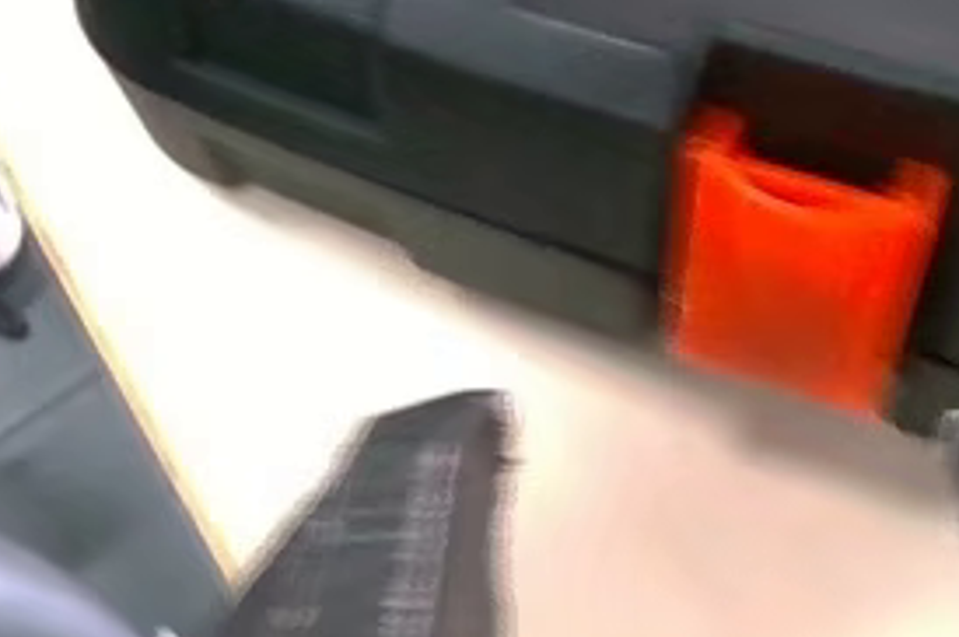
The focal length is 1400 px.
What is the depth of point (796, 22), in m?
0.162
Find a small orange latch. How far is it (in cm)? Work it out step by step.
Location: (803, 267)
Opposite edges: (678, 225), (917, 295)
Apparent size = sqrt((917 - 678)^2 + (295 - 225)^2) = 249 px
Real size ≈ 2.9 cm
Distance from the camera = focal length * real size / apparent size = 1400 * 2.9 / 249 = 16.3 cm
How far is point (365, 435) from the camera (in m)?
0.100
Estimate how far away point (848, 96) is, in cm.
15.7
